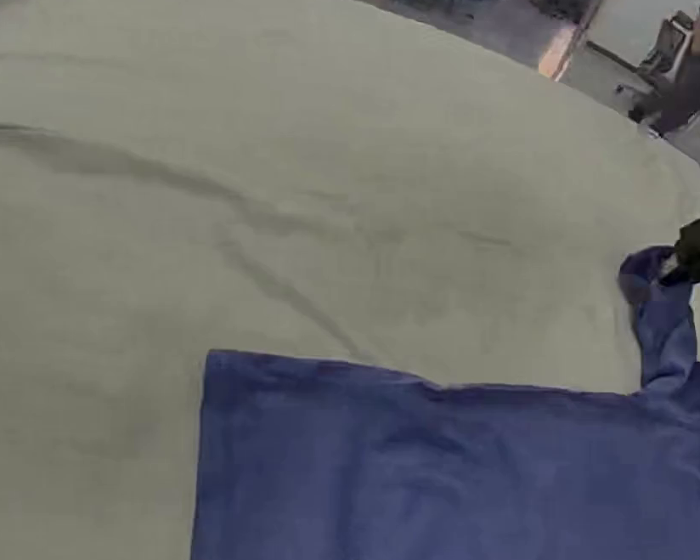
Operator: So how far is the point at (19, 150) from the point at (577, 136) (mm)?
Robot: approx. 915 mm
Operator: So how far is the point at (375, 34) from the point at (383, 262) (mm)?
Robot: approx. 703 mm
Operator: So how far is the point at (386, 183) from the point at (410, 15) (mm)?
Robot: approx. 3560 mm
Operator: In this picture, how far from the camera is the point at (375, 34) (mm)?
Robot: approx. 917 mm
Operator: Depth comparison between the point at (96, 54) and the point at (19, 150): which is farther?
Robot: the point at (96, 54)
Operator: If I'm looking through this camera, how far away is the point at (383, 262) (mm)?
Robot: approx. 412 mm
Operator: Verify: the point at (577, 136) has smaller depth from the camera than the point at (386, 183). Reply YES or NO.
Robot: NO
